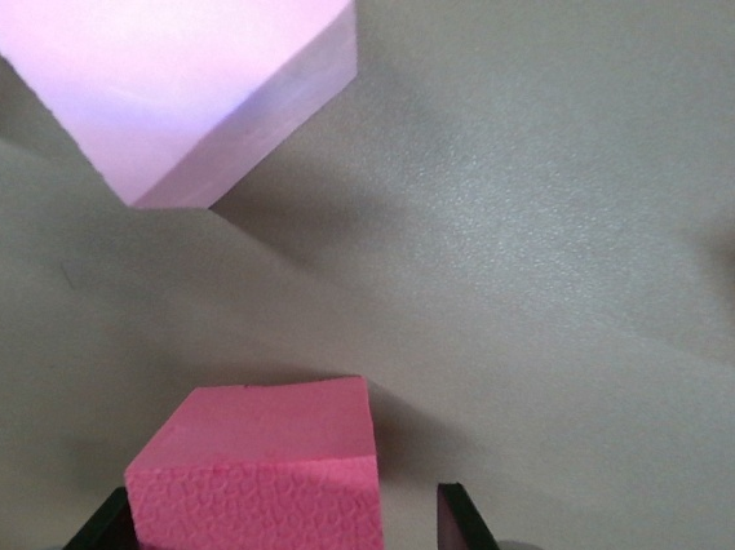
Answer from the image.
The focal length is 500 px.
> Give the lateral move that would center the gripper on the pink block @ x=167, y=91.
My estimate is 2.1 cm to the left.
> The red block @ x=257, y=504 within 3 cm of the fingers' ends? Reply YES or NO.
NO.
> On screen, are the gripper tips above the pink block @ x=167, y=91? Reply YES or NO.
NO.
